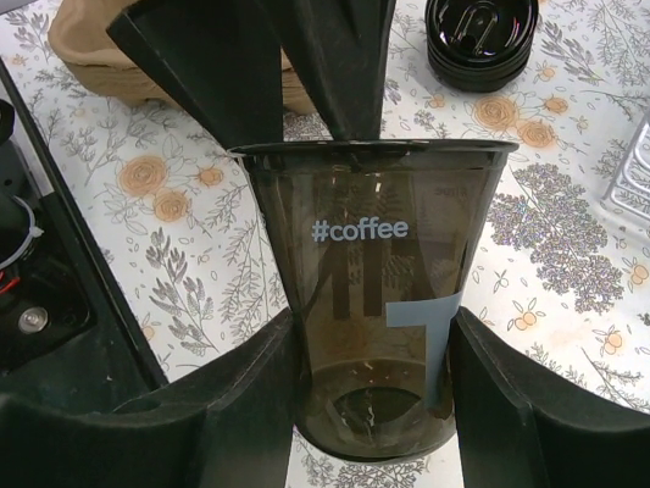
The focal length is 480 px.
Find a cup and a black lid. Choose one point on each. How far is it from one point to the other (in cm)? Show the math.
Cup: pixel (373, 222), depth ≈ 11.0 cm
Black lid: pixel (482, 3), depth ≈ 40.6 cm
Gap in the image plane ≈ 22.7 cm
Depth gap = 40.6 - 11.0 = 29.6 cm
Distance = sqrt(gap in the image plane^2 + depth gap^2) = sqrt(22.7^2 + 29.6^2) = 37.3 cm
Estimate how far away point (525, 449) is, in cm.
6.9
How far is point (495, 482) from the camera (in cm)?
8.6
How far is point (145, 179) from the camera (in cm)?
39.2
